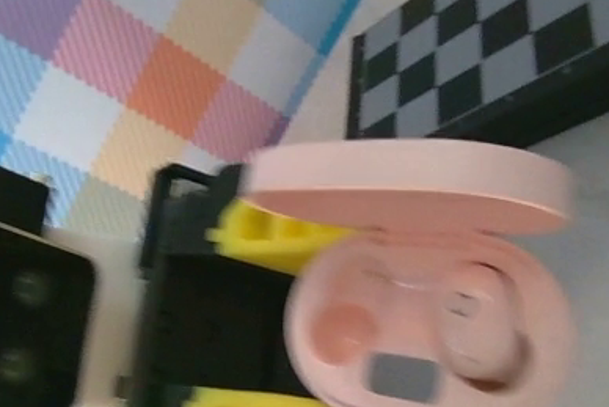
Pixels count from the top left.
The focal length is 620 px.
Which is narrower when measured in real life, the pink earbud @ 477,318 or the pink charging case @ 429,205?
The pink earbud
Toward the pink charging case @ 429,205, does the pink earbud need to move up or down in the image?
Up
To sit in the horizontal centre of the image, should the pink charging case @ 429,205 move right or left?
Left
